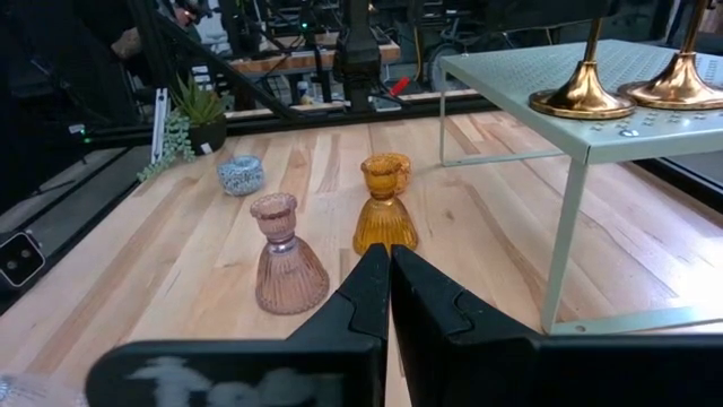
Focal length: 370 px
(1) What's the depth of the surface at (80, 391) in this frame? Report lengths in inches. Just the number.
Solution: 10.6
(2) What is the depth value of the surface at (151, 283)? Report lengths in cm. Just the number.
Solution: 37.1
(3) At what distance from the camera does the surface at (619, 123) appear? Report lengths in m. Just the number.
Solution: 0.226
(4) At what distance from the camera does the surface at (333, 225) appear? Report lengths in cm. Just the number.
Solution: 43.4
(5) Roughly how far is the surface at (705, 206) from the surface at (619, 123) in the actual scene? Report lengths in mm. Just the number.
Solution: 288
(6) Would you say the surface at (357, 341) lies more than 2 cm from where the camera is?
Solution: yep
